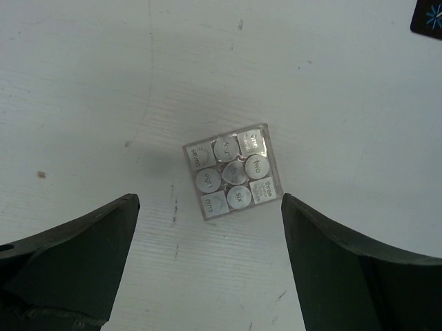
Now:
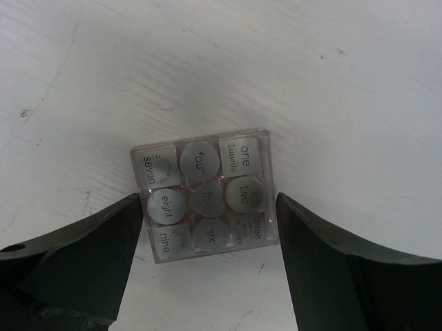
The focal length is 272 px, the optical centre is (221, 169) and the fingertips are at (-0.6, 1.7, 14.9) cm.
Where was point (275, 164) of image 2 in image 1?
[274, 146]
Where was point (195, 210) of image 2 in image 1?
[227, 181]
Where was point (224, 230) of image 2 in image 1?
[247, 192]
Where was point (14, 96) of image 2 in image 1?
[120, 135]
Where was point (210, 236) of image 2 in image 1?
[238, 198]
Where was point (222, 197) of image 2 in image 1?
[243, 170]
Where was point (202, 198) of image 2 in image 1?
[230, 172]
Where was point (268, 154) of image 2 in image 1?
[269, 139]
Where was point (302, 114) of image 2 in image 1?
[286, 109]
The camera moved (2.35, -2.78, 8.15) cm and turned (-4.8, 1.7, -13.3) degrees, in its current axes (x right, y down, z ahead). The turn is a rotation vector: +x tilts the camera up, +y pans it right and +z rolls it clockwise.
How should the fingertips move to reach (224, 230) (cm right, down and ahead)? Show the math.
In image 1: (247, 192)
Lens distortion: small
Corrected for the turn = (247, 192) rotated by (4.8, -1.7, 13.3) degrees = (236, 174)
Parallax in y = 174 - 230 = -56 px
Pixels from centre = 174 - 169 = 5 px
Depth = (focal length · move down - pixels from centre · move ahead) / parallax = (272 · (-2.78) - 5 · 8.15) / (-56) = (-756.16 - 40.75) / (-56) = -796.91 / (-56) = 14.2 cm
Right of the camera = (x - centre x) · depth / focal length = (224 - 221) · 14.2 / 272 = 0.2 cm
Down from the camera = (y - centre y) · depth / focal length = (230 - 169) · 14.2 / 272 = 3.2 cm
Offset = (right, down, depth) - fingertips = (0.2, 3.2, 14.2) - (-0.6, 1.7, 14.9) = (0.8, 1.5, -0.7) cm
Between the fingers? yes
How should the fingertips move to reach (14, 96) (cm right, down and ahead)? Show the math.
In image 1: (120, 135)
Lens distortion: small
Corrected for the turn = (120, 135) rotated by (4.8, -1.7, 13.3) degrees = (122, 87)
Parallax in x = 122 - 14 = 108 px
Pixels from centre = 122 - 221 = -99 px
Depth = (focal length · move right - pixels from centre · move ahead) / parallax = (272 · 2.35 - (-99) · 8.15) / 108 = (639.2 - (-806.85)) / 108 = 1446.05 / 108 = 13.4 cm
Right of the camera ≈ -10.4 cm
Down from the camera ≈ -3.7 cm
Offset = (right, down, depth) - fingertips = (-10.4, -3.7, 13.4) - (-0.6, 1.7, 14.9) = (-9.8, -5.4, -1.5) cm
Between the fingers? no
